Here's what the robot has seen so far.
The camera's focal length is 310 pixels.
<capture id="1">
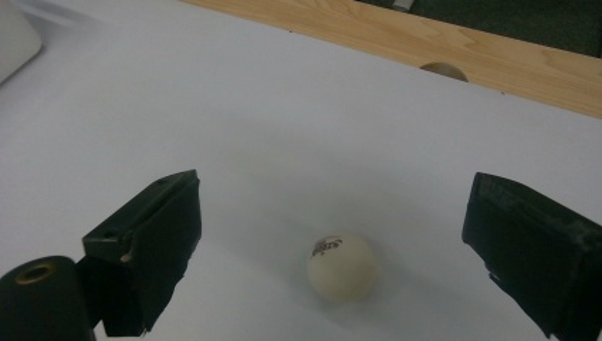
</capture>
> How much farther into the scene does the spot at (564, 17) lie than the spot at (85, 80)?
927 millimetres
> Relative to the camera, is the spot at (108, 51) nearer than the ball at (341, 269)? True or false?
false
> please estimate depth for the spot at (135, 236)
61 millimetres
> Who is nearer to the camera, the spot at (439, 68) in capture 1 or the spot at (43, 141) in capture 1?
the spot at (43, 141) in capture 1
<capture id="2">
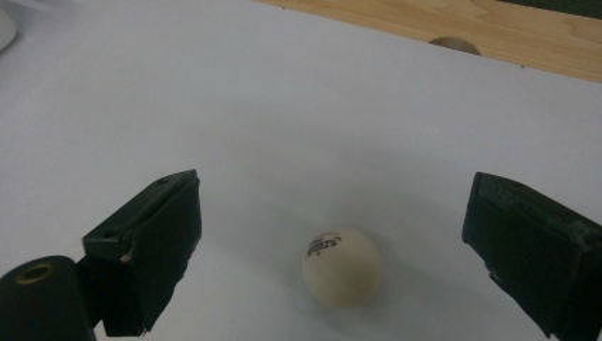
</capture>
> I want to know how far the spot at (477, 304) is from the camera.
168 millimetres
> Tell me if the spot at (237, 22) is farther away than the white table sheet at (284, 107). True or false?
true
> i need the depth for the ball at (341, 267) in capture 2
145 millimetres
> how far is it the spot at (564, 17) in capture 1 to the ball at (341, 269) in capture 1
1612 millimetres
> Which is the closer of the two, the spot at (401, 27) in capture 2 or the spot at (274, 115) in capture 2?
the spot at (274, 115) in capture 2
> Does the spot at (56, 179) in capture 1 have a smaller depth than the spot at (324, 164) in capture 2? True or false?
false
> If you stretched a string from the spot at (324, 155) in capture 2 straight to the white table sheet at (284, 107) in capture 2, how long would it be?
52 millimetres
